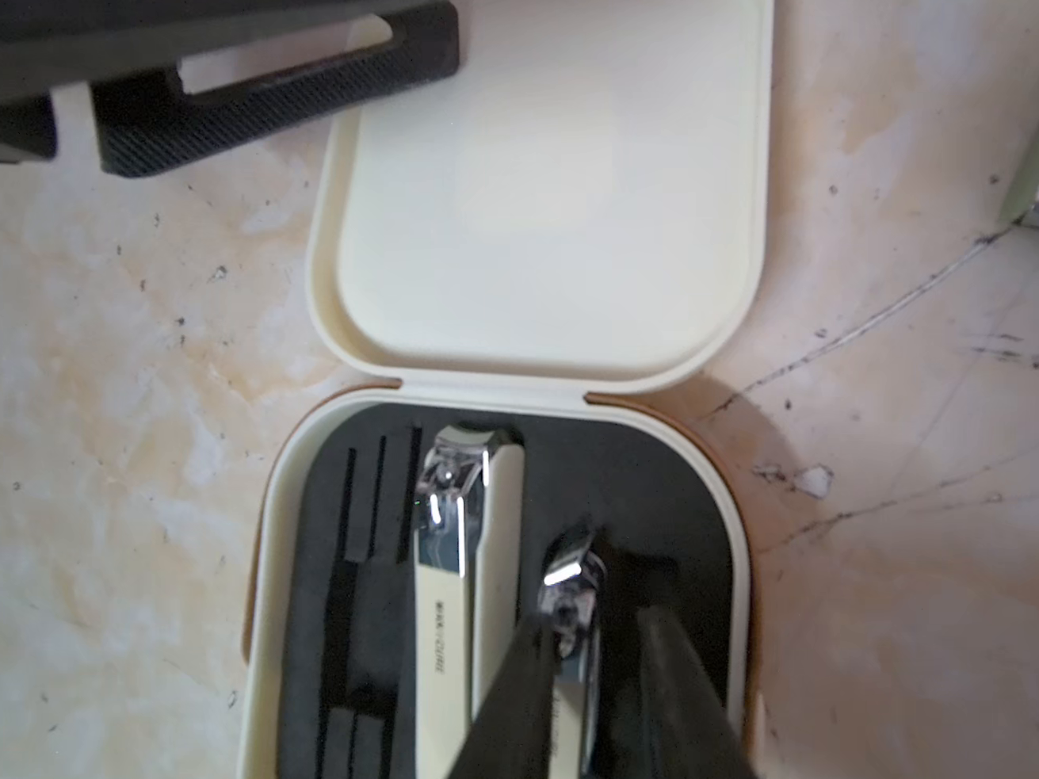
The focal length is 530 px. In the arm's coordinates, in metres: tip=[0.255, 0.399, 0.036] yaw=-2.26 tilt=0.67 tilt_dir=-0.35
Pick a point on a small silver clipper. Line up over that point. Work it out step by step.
Small silver clipper: at (572, 588)
Where the gripper would land: (593, 655)
Error right in the picture ≈ -0.005 m
Error up in the picture ≈ 0.010 m
Picture right, in the arm's axes = (cos(yaw), sin(yaw)) = (cos(-2.26), sin(-2.26)) = (-0.636, -0.772)
Picture up, in the arm's axes = (-sin(yaw), cos(yaw)) = (0.772, -0.636)
Move = error right × picture right + error up × picture up = -0.005 × (-0.636, -0.772) + 0.010 × (0.772, -0.636) = (0.011, -0.003) m
New position = tip + move = (0.255, 0.399) + (0.011, -0.003) = (0.266, 0.396) m
Length of the move = √(0.011² + (-0.003)²) = 0.011 m
Lined up before the move (within 0.02 m)? 0.011 < 0.02, so yes
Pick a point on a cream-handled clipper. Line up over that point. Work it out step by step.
Cream-handled clipper: at (459, 588)
Where the gripper would land: (593, 655)
Error right in the picture ≈ -0.027 m
Error up in the picture ≈ 0.010 m
Picture right, in the arm's axes = (cos(yaw), sin(yaw)) = (cos(-2.26), sin(-2.26)) = (-0.636, -0.772)
Picture up, in the arm's axes = (-sin(yaw), cos(yaw)) = (0.772, -0.636)
Move = error right × picture right + error up × picture up = -0.027 × (-0.636, -0.772) + 0.010 × (0.772, -0.636) = (0.025, 0.014) m
New position = tip + move = (0.255, 0.399) + (0.025, 0.014) = (0.280, 0.413) m
Length of the move = √(0.025² + 0.014²) = 0.029 m
Lined up before the move (within 0.02 m)? 0.029 ≥ 0.02, so no
